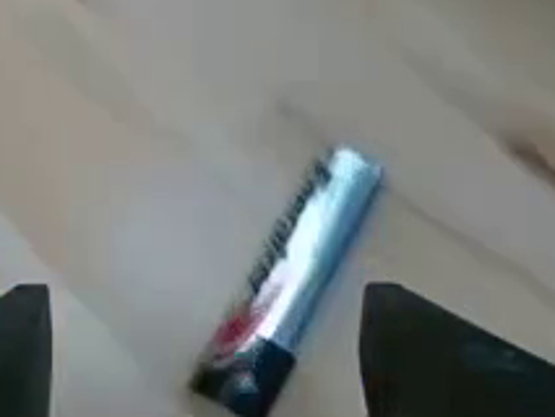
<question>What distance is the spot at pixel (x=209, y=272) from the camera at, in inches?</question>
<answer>6.1 in</answer>
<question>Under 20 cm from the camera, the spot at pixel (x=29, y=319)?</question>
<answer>yes</answer>
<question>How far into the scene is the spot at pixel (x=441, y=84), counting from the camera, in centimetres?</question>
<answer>17.0 cm</answer>
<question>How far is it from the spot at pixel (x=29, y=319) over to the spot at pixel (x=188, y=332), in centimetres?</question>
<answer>6.3 cm</answer>
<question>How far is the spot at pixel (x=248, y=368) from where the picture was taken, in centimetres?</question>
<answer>14.2 cm</answer>
